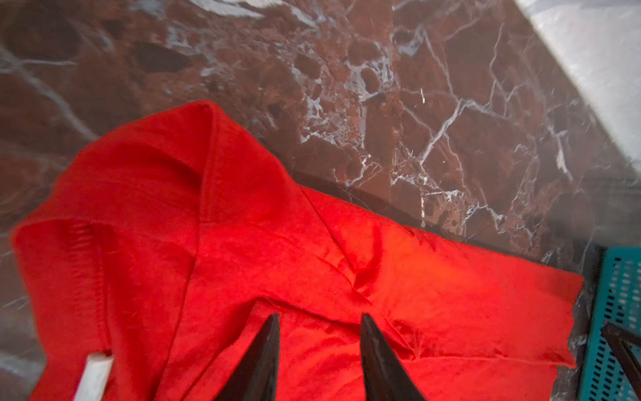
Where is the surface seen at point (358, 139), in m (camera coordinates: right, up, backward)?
(0.032, 0.045, -0.183)

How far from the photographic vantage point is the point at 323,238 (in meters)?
0.15

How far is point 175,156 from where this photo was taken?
0.12m

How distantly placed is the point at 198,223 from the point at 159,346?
0.08m

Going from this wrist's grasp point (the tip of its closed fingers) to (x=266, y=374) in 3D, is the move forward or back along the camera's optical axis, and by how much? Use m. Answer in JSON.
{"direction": "back", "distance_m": 0.020}

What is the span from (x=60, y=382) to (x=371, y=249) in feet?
0.64

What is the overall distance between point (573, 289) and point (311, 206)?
1.571 ft

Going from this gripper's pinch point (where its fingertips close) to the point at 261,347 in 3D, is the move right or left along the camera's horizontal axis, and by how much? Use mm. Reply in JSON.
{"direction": "left", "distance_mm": 18}

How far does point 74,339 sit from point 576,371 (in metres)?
0.69

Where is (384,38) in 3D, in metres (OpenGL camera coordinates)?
(0.054, 0.124, -0.186)

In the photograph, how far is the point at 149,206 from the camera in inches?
4.59

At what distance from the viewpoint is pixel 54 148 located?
0.11 meters

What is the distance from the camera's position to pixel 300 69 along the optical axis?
0.16 metres

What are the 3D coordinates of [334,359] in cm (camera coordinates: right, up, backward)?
(1.2, -11.8, -17.8)

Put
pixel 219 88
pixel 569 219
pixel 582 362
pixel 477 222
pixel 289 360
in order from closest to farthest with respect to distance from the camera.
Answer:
pixel 219 88, pixel 289 360, pixel 477 222, pixel 569 219, pixel 582 362

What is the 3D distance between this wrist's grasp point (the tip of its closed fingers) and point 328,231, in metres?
0.07

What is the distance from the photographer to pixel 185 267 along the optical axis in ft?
0.45

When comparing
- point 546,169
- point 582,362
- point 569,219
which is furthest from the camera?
point 582,362

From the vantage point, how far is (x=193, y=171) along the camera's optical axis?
12.2 centimetres

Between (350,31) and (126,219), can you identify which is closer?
(126,219)

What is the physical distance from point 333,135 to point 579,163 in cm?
43.0

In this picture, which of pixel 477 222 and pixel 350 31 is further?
pixel 477 222

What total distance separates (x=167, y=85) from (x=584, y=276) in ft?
2.08

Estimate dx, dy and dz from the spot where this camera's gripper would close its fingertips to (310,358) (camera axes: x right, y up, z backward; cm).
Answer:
(-0.6, -6.1, -7.5)

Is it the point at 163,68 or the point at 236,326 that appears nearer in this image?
the point at 163,68

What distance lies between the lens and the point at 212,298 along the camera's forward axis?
0.14m

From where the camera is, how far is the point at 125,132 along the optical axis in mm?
107
